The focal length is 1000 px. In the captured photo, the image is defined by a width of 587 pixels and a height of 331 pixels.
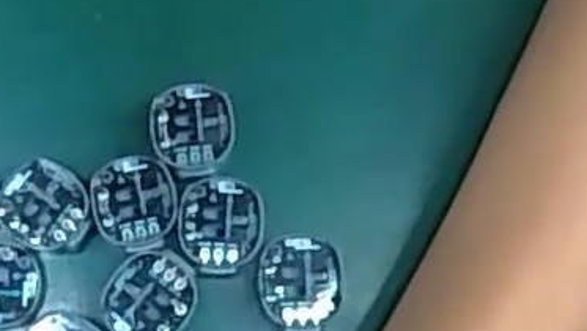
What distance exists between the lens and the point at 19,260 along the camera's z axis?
288 millimetres

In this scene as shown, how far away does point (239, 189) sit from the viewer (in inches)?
11.71

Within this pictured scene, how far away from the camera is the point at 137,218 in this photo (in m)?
0.29

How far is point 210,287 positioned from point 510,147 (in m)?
0.09

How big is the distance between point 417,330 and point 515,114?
67mm

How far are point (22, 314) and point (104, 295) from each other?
0.02m

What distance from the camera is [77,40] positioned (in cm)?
30.8

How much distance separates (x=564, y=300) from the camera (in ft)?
0.82

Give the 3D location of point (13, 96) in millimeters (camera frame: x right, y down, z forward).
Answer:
(-87, -21, 301)

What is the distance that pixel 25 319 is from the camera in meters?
0.28

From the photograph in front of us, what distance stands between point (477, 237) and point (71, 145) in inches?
4.74

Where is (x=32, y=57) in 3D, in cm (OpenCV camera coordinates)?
(-8.2, -3.4, 30.5)

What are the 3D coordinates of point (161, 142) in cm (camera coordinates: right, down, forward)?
(-4.0, -0.7, 29.8)

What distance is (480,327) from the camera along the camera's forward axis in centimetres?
25.2

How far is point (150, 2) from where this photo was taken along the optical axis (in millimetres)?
311

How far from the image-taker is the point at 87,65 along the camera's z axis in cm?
30.6

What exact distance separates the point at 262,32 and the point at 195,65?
0.02m

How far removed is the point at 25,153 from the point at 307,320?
0.10m
